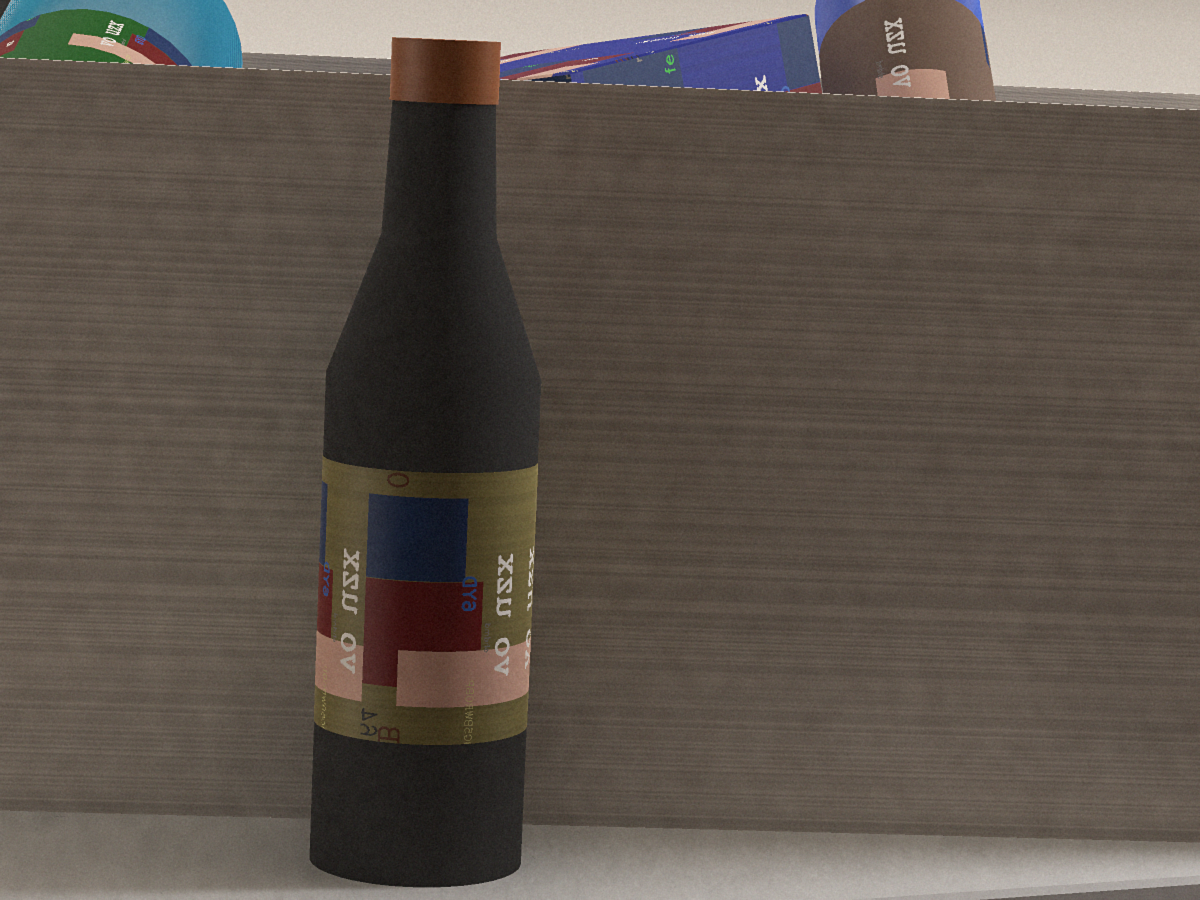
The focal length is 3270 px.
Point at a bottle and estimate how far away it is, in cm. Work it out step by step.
Position in the image: (428, 511)
Edge pixels: (414, 886), (446, 39)
Span in the image = √((446 - 414)² + (886 - 39)²) = 848 px
Physical span ≈ 23.1 cm
Distance from the camera = focal length × physical span / span in the image = 3270 × 23.1 / 848 = 89.1 cm
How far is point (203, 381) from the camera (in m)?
0.950
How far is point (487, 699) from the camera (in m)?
0.898
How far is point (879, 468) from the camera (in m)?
0.968
